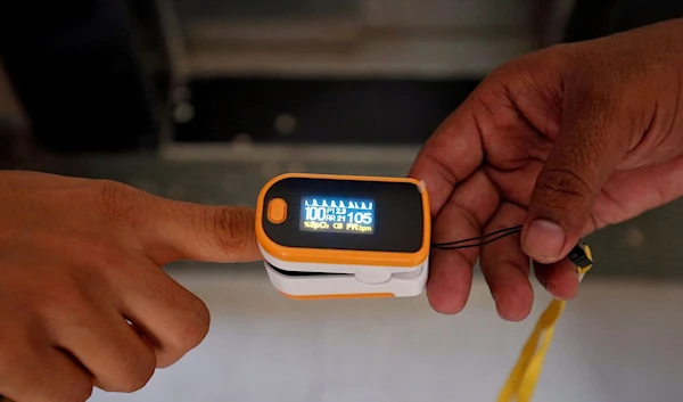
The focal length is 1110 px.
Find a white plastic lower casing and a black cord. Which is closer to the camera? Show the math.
White plastic lower casing: at (346, 279), depth ≈ 38.4 cm
Black cord: at (480, 239), depth ≈ 43.0 cm
Comparison: 38.4 < 43.0
Closer to the camera: white plastic lower casing
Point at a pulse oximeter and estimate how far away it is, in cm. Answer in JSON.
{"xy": [344, 235], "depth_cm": 37.4}
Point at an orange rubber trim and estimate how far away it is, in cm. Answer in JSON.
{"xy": [337, 253], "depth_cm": 37.1}
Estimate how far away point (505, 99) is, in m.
0.453
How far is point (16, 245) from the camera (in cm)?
37.6
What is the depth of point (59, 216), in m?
0.385
